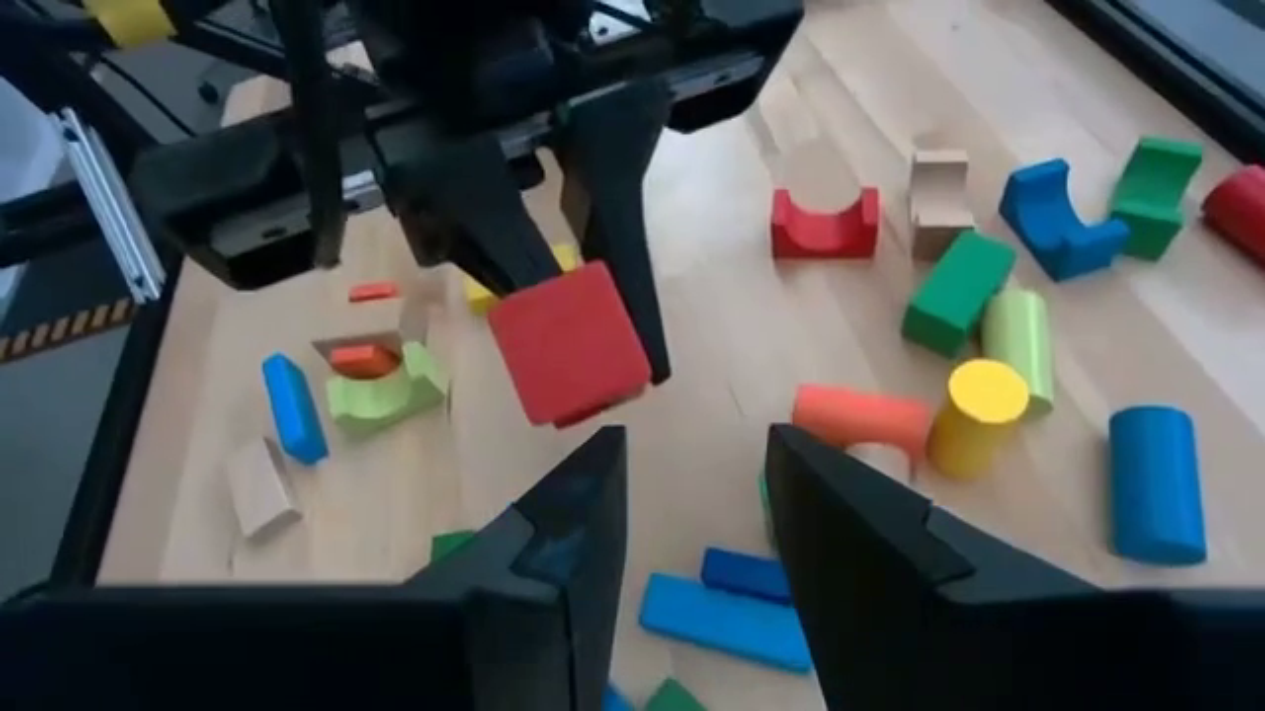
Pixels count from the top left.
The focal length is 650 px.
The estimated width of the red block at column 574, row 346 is 2.9 cm.
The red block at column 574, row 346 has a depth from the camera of 14.6 cm.
